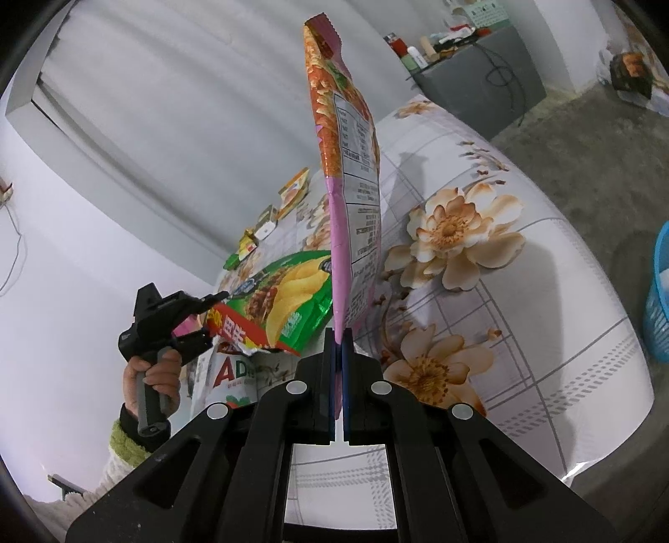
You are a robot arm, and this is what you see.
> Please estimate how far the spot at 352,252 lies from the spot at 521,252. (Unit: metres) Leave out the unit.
0.125
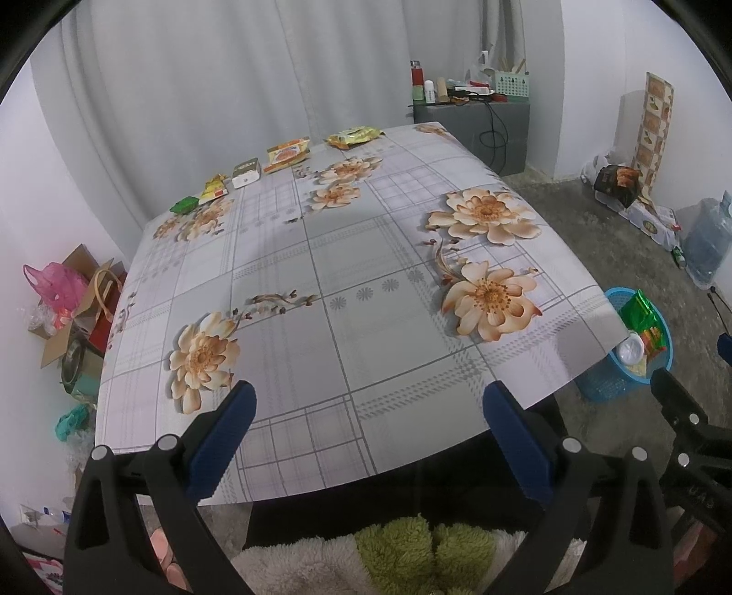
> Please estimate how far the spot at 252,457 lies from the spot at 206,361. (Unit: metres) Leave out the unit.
0.113
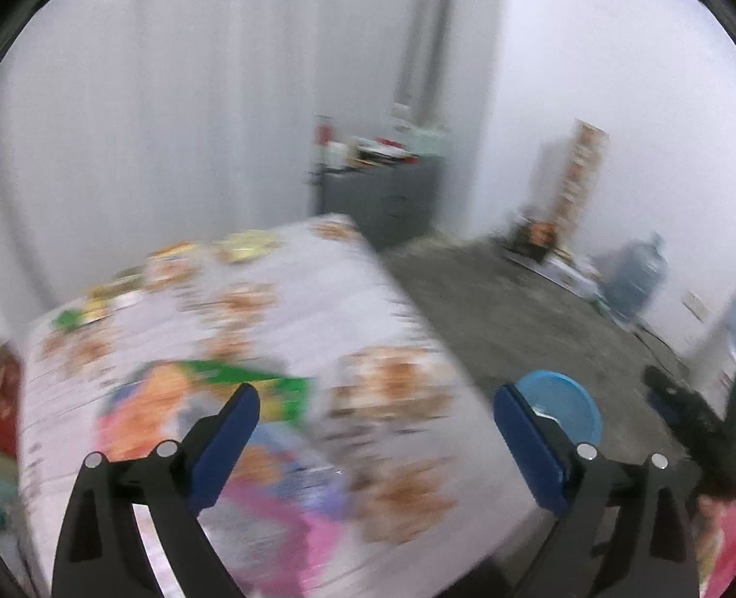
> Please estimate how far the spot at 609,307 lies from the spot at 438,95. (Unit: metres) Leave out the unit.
1.356
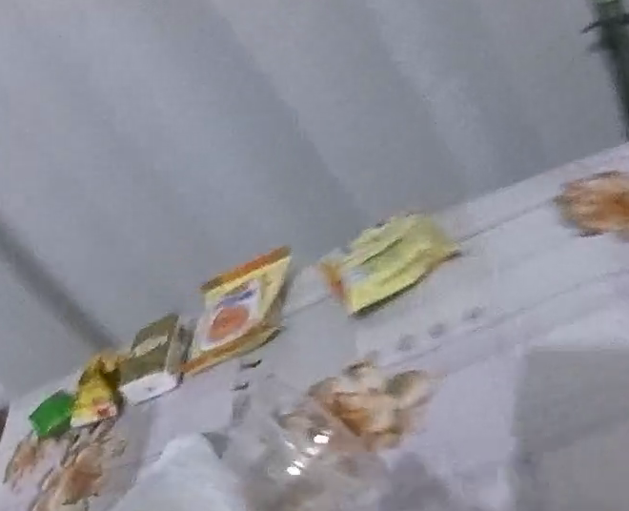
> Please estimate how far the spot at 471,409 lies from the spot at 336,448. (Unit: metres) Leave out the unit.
0.086
